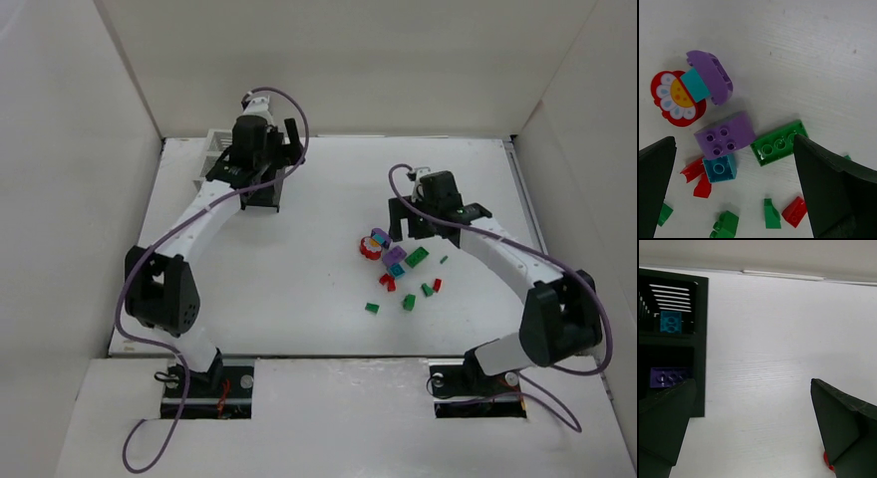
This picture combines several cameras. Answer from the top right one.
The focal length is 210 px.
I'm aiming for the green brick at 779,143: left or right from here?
right
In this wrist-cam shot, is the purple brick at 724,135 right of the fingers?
No.
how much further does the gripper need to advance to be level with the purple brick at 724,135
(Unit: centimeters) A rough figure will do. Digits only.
4
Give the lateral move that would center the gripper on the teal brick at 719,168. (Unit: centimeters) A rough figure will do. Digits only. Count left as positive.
2
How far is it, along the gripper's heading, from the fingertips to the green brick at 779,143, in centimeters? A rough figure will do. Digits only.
5
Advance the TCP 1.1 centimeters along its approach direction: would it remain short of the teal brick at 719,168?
Yes.
